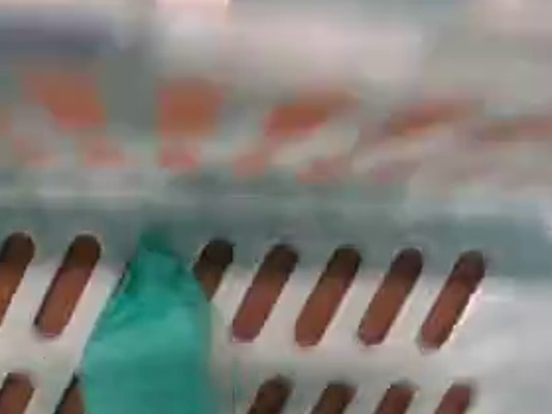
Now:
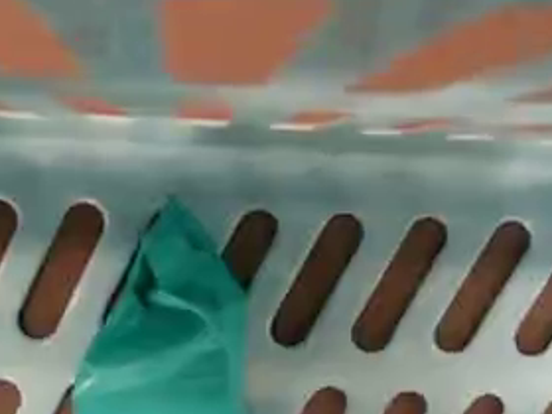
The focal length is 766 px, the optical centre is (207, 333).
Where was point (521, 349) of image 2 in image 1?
[423, 346]
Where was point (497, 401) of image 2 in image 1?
[408, 387]
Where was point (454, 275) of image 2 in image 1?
[368, 289]
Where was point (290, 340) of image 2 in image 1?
[245, 339]
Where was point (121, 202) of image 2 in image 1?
[113, 233]
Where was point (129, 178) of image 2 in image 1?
[121, 215]
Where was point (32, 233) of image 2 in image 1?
[46, 258]
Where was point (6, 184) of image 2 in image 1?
[27, 221]
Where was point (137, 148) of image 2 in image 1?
[127, 193]
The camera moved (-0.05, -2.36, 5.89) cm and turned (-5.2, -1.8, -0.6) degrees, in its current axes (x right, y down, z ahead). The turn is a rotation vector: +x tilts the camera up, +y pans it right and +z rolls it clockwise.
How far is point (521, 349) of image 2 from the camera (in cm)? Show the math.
In image 1: (423, 346)
Lens distortion: small
With the camera's turn undone = (423, 346) rotated by (5.2, 1.8, 0.6) degrees = (450, 279)
Disparity in x = 450 − 521 = -71 px
Pixels from centre = 450 − 207 = 243 px
Depth = (focal length × move right − pixels from centre × move ahead) ÷ disparity = (766 × (-0.05) − 243 × 5.89) ÷ (-71) = (-38.3 − 1431.27) ÷ (-71) = -1469.57 ÷ (-71) = 20.7 cm
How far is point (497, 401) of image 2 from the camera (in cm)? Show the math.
In image 1: (408, 387)
Lens distortion: small
With the camera's turn undone = (408, 387) rotated by (5.2, 1.8, 0.6) degrees = (433, 320)
Disparity in y = 320 − 401 = -81 px
Pixels from centre = 320 − 333 = -13 px
Depth = (focal length × move down − pixels from centre × move ahead) ÷ disparity = (766 × (-2.36) − (-13) × 5.89) ÷ (-81) = (-1807.76 − (-76.57)) ÷ (-81) = -1731.19 ÷ (-81) = 21.4 cm
